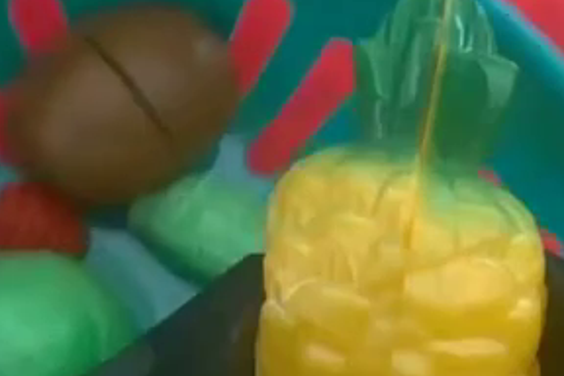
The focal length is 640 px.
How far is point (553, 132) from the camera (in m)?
0.157
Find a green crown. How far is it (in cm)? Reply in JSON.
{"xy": [435, 59], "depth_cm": 9.2}
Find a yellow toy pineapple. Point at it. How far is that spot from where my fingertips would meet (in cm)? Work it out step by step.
Where the fingertips would meet: pixel (414, 283), depth ≈ 10.9 cm
Yellow toy pineapple: pixel (400, 314), depth ≈ 8.1 cm
Ahead = object depth - fingertip depth = 8.1 - 10.9 = -2.8 cm
Right of the fingertips ≈ -0.4 cm
Down from the fingertips ≈ -0.1 cm
Distance = √(ahead² + right² + down²) = √((-2.8)² + (-0.4)² + (-0.1)²) = 2.8 cm
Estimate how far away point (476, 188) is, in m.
0.092
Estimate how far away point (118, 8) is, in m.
0.178
